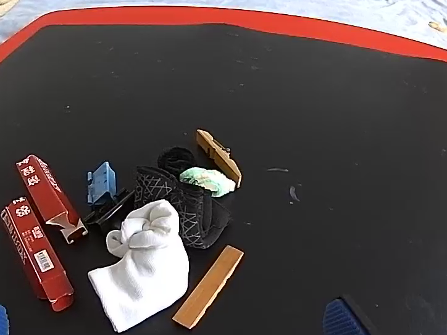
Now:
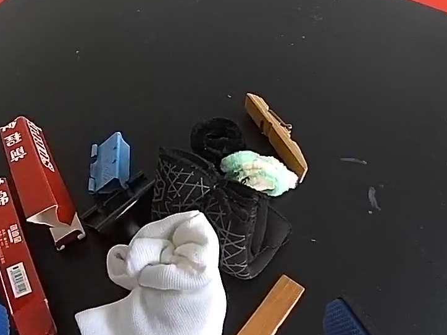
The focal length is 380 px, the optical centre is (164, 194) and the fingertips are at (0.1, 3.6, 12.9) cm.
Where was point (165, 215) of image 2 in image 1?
[143, 205]
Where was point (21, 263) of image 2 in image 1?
[44, 250]
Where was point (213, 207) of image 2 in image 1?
[175, 199]
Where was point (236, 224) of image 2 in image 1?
[189, 207]
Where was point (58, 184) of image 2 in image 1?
[64, 199]
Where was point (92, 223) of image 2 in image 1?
[92, 222]
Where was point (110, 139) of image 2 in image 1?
[100, 167]
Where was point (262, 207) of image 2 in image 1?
[207, 199]
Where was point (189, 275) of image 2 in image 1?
[161, 235]
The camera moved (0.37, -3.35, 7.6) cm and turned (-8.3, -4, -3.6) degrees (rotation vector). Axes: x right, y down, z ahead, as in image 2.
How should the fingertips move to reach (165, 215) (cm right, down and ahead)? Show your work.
Match in image 1: (143, 205)
Lens distortion: small
With the camera's turn undone = (143, 205) rotated by (8.3, 4, 3.6) degrees = (171, 149)
Shift in y = 149 - 215 = -66 px
Pixels from centre = 149 - 194 = -45 px
Depth = (focal length * move down - pixels from centre * move ahead) / shift = (380 * (-3.35) - (-45) * 7.6) / (-66) = (-1273 - (-342)) / (-66) = -931 / (-66) = 14.1 cm
Right of the camera = (x - centre x) * depth / focal length = (165 - 164) * 14.1 / 380 = 0.0 cm
Down from the camera = (y - centre y) * depth / focal length = (215 - 194) * 14.1 / 380 = 0.8 cm
From the fingertips = (right, down, depth) - fingertips = (0.0, 0.8, 14.1) - (0.1, 3.6, 12.9) = (-0.1, -2.8, 1.2) cm
Between the fingers? no
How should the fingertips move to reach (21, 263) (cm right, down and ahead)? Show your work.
Match in image 1: (44, 250)
Lens distortion: significant, but it mostly cancels in the depth
With the camera's turn undone = (44, 250) rotated by (8.3, 4, 3.6) degrees = (72, 187)
Shift in y = 187 - 263 = -76 px
Pixels from centre = 187 - 194 = -7 px
Depth = (focal length * move down - pixels from centre * move ahead) / shift = (380 * (-3.35) - (-7) * 7.6) / (-76) = (-1273 - (-53.2)) / (-76) = -1219.8 / (-76) = 16.1 cm
Right of the camera ~ -6.4 cm
Down from the camera ~ 3.1 cm
From the fingertips = (right, down, depth) - fingertips = (-6.4, 3.1, 16.1) - (0.1, 3.6, 12.9) = (-6.5, -0.5, 3.2) cm
Between the fingers? no
